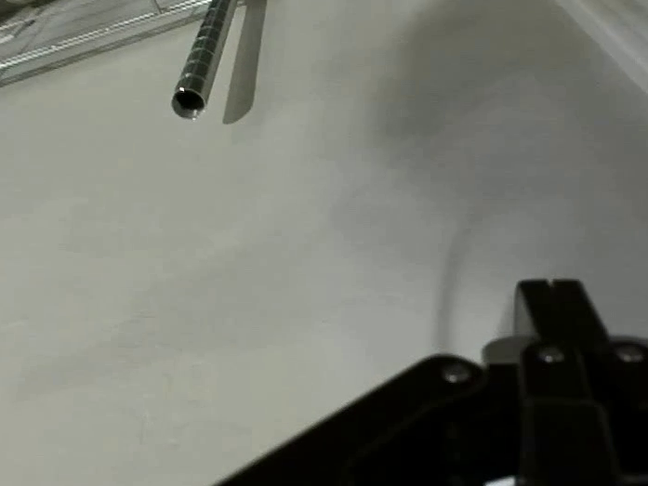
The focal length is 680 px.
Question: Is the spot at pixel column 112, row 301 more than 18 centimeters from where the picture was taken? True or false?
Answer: true

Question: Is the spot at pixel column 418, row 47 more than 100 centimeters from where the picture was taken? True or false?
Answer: false

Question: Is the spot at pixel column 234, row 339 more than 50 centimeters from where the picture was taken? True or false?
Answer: false

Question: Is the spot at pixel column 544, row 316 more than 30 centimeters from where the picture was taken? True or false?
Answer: false

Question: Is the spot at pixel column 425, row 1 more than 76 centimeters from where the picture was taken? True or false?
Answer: false

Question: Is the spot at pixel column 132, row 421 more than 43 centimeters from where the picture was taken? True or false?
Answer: false

